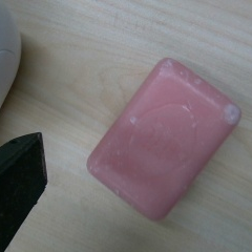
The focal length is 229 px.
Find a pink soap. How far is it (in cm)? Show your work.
Location: (165, 138)
Endpoints: (119, 195), (206, 82)
Apparent size = √((206 - 119)² + (195 - 82)²) = 143 px
Real size ≈ 7.5 cm
Distance = focal length × real size / apparent size = 229 × 7.5 / 143 = 12.0 cm
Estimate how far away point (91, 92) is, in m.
0.152
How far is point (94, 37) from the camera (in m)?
0.151
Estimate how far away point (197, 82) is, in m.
0.115
